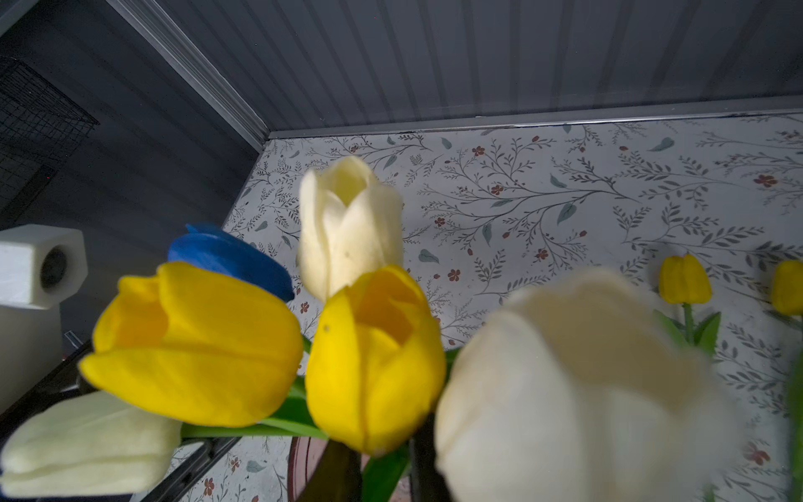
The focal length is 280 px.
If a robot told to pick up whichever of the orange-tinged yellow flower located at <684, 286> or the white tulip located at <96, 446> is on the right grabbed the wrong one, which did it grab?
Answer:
the white tulip
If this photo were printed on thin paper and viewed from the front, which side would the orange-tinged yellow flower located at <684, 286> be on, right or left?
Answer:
right
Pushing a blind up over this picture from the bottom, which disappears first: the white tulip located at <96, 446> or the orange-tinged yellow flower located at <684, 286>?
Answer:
the white tulip
